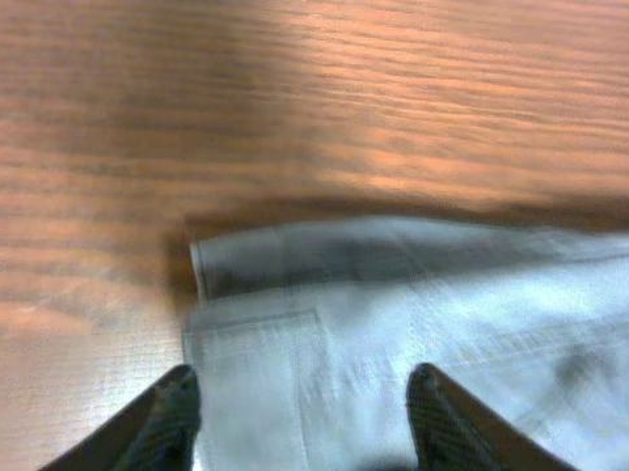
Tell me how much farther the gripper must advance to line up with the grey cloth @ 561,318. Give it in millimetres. Roughly 125 millimetres
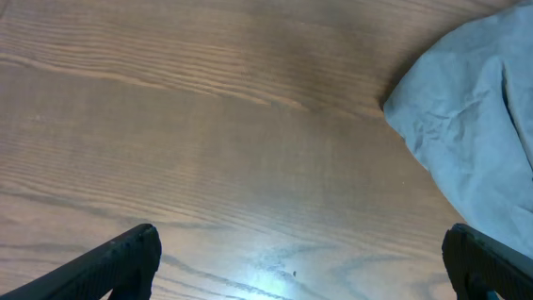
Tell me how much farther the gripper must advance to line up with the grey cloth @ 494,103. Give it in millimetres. Roughly 303 millimetres
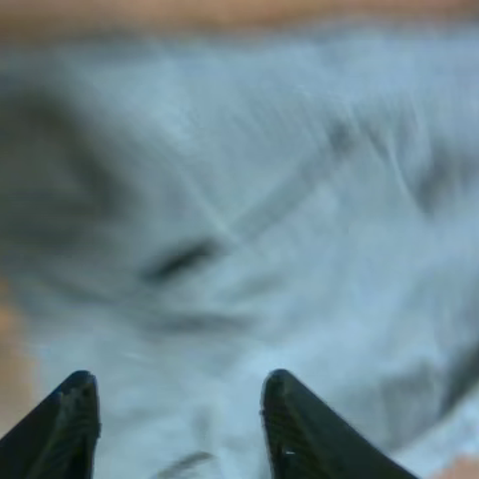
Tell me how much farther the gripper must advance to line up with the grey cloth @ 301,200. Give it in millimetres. Roughly 155 millimetres
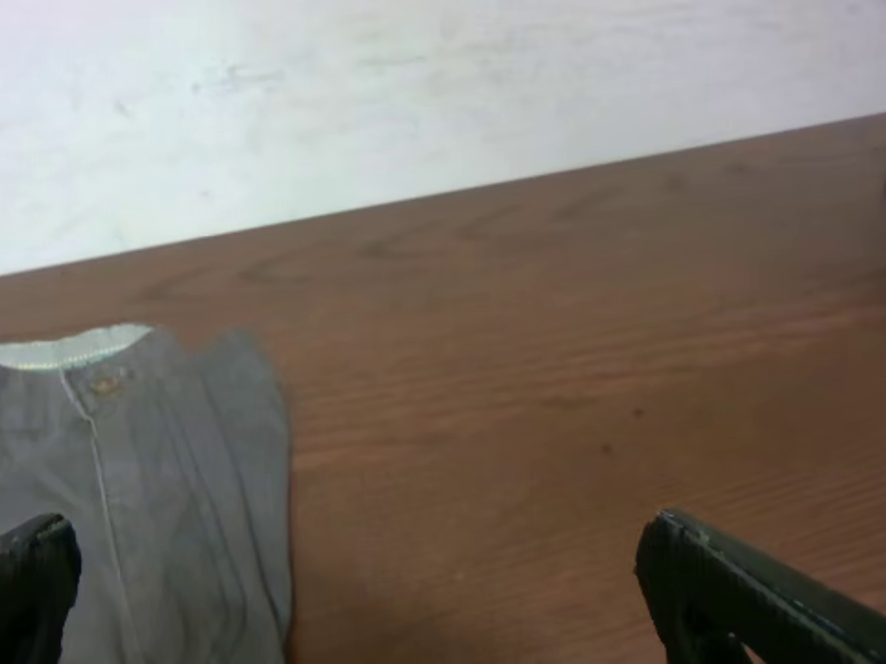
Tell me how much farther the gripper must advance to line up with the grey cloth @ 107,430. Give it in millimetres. Roughly 175 millimetres
